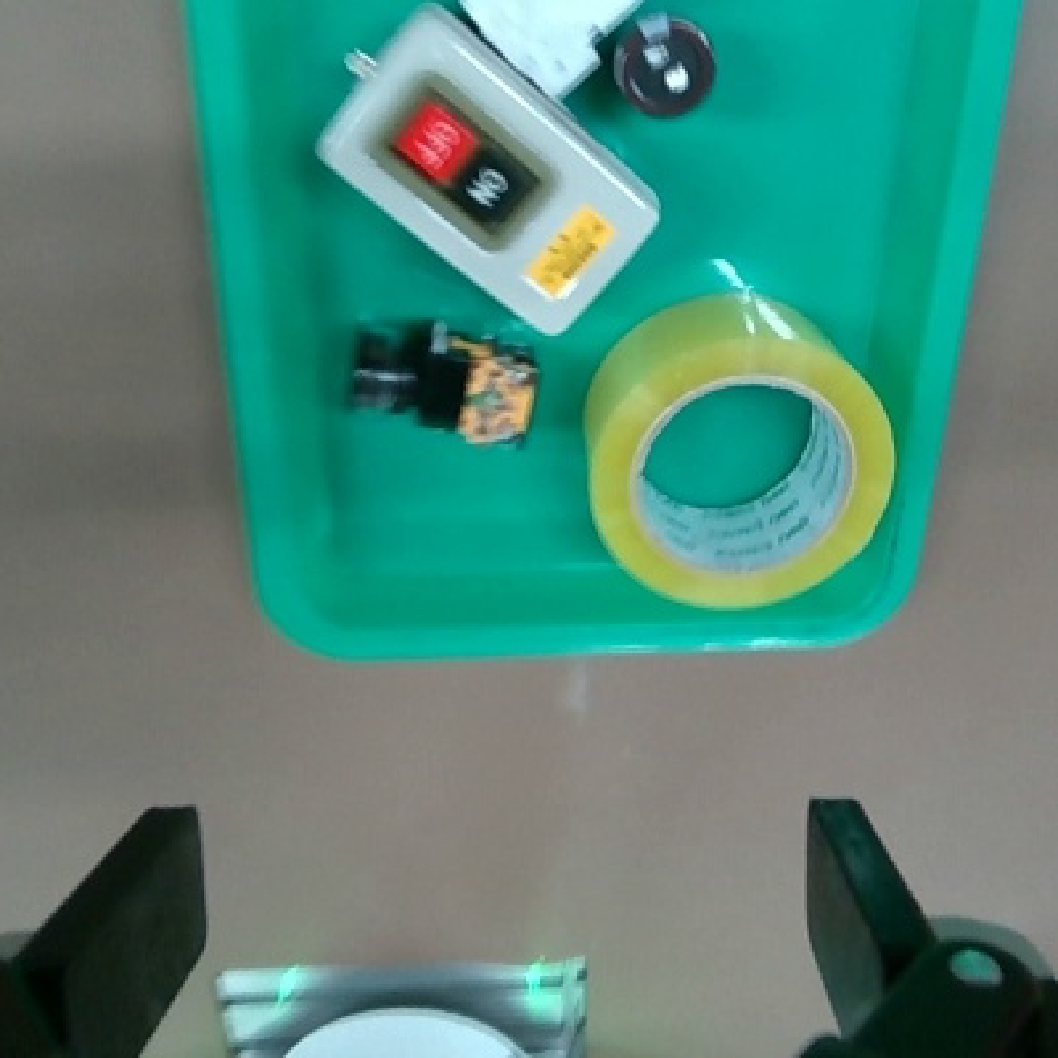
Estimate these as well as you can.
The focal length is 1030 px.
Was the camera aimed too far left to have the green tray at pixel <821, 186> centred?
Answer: yes
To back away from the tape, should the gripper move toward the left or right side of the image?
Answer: left
